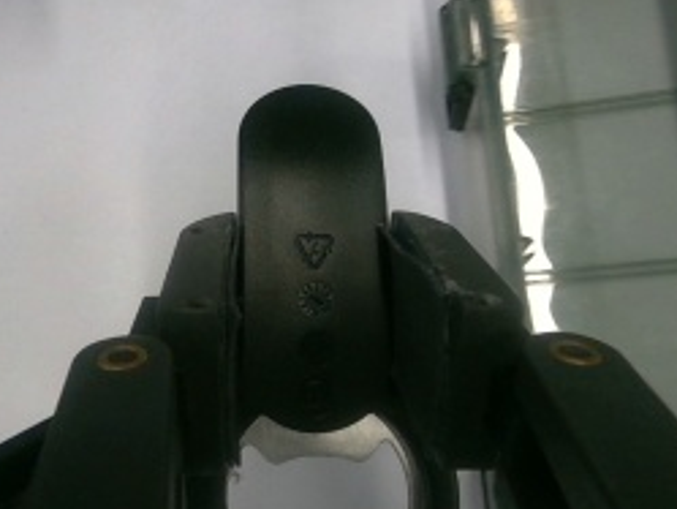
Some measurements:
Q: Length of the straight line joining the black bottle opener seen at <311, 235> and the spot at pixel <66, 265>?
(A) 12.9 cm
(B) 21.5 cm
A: (A)
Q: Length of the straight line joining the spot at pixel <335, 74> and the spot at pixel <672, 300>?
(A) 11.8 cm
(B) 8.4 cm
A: (A)
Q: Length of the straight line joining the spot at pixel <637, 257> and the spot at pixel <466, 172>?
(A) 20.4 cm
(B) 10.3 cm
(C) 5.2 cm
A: (C)
